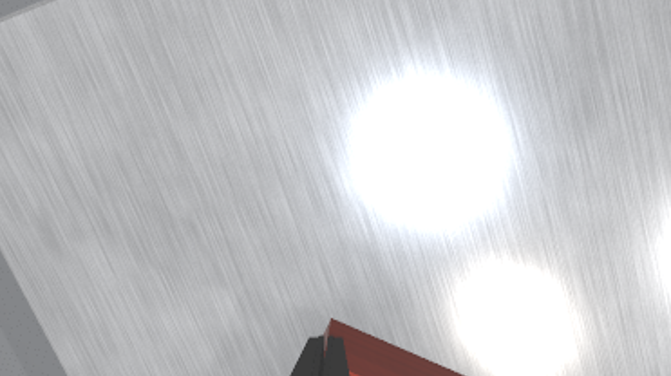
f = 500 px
Input: Gripper needs to face the point at 340,257. What's the shift across and up/down? I need it in cm. Roughly is fine. Reply in plain English.
Output: That's 0 centimeters right and 2 centimeters up.
Input: Work out how far the gripper fingertips are from the point at 594,159. I need it in cm. Roughly is fine. Reply in plain English.
Output: 10 centimeters from the fingertips.
Input: How far is the point at 340,257 in front of your fingers, counting only the direction they point? I need it in cm. Roughly is fine. Reply in plain English.
Output: The point at 340,257: 3 centimeters.
